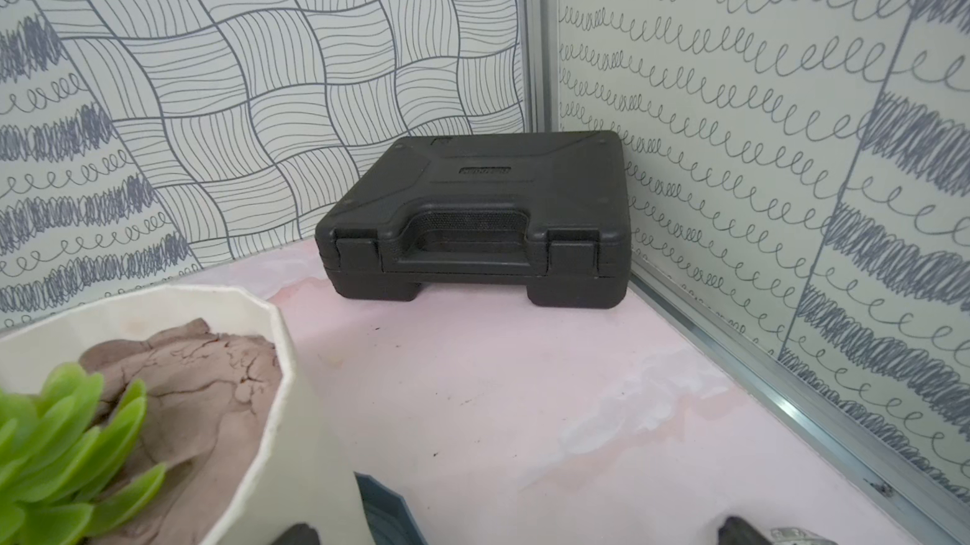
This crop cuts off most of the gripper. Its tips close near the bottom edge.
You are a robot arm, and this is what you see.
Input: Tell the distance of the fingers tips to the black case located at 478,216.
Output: About 9.7 inches straight-line.
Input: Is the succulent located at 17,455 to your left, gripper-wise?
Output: Yes.
